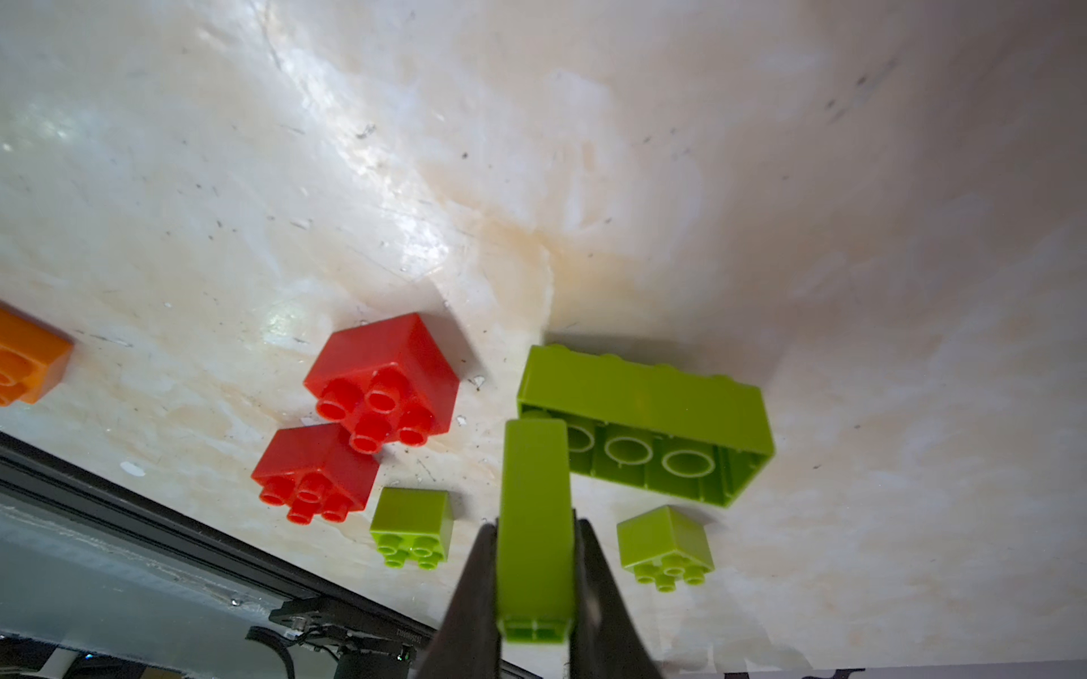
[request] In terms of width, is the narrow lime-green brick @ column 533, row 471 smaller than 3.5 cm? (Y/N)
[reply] Y
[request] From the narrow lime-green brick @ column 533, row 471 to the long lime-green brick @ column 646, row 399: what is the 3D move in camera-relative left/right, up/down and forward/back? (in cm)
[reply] 3.1 right, then 1.2 up, then 1.7 forward
